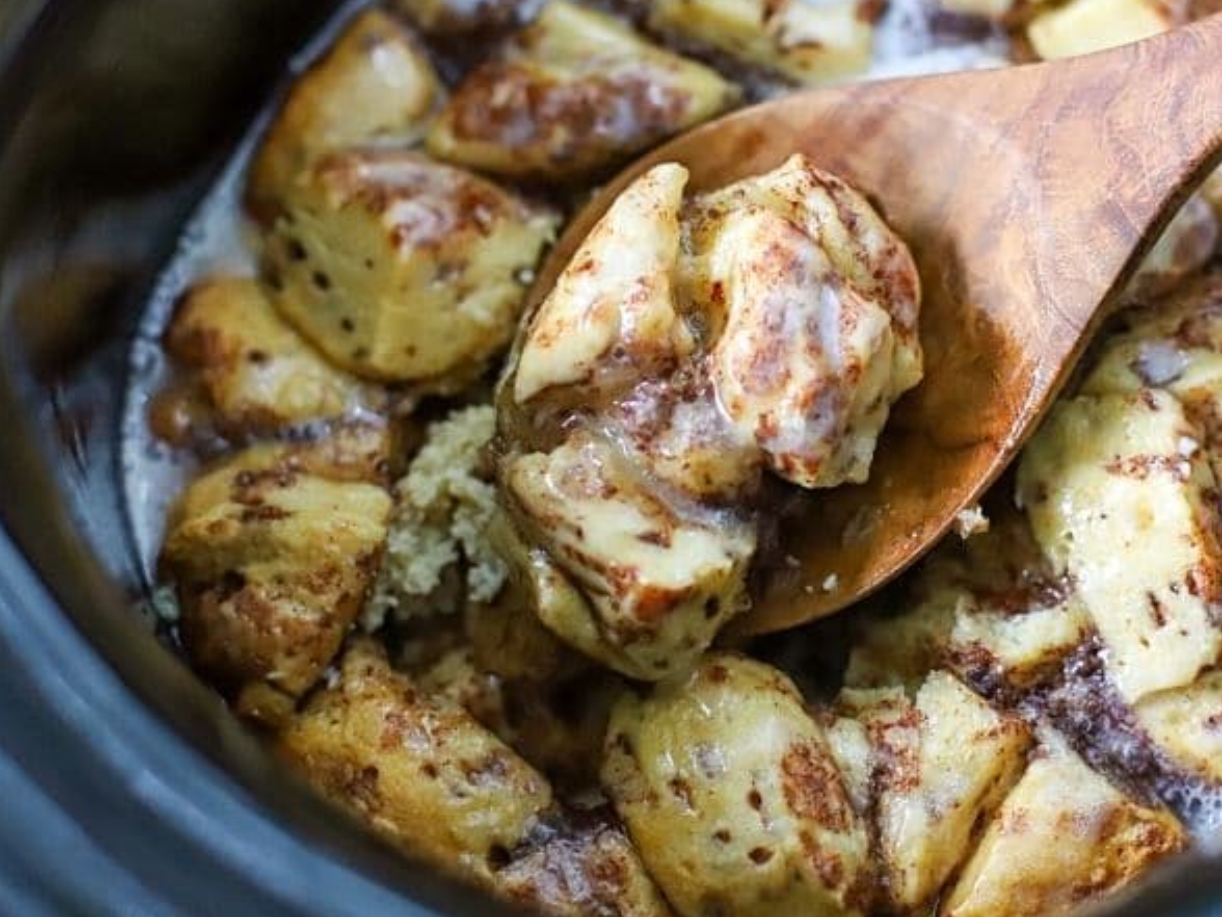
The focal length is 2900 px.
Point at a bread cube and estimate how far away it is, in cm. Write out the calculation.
Pixel: (805, 319)
Endpoints: (776, 169), (838, 481)
Span in pixels = sqrt((838 - 776)^2 + (481 - 169)^2) = 318 px
Real span: about 3.9 cm
Distance = focal length * real span / span in pixels = 2900 * 3.9 / 318 = 35.6 cm
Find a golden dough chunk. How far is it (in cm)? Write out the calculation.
Pixel: (572, 100)
Endpoints: (427, 134), (726, 80)
Span in pixels = sqrt((726 - 427)^2 + (134 - 80)^2) = 304 px
Real span: about 4.3 cm
Distance = focal length * real span / span in pixels = 2900 * 4.3 / 304 = 41.0 cm
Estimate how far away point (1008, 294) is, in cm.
38.4
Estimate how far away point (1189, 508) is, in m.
0.38
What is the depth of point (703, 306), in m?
0.36
